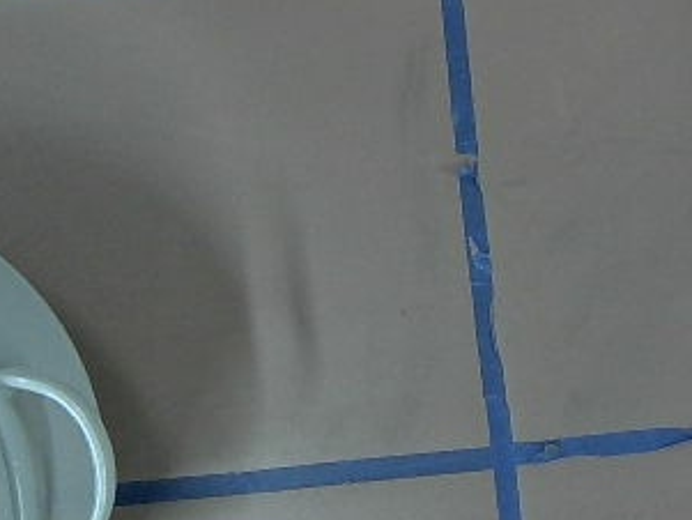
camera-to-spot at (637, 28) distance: 0.468 metres.
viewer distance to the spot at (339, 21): 0.480 metres.
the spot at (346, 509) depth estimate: 0.485 metres.
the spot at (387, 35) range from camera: 0.478 metres.
